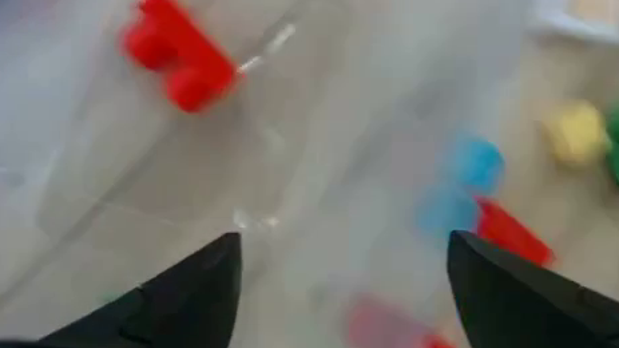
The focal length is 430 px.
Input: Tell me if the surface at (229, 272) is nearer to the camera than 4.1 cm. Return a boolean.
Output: False
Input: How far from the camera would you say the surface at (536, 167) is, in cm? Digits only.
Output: 33.0
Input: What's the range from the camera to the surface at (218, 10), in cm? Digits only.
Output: 26.8
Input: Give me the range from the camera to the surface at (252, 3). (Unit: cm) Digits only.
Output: 27.3
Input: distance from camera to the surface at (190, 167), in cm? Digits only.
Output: 26.8
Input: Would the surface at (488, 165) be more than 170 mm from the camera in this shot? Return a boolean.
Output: True
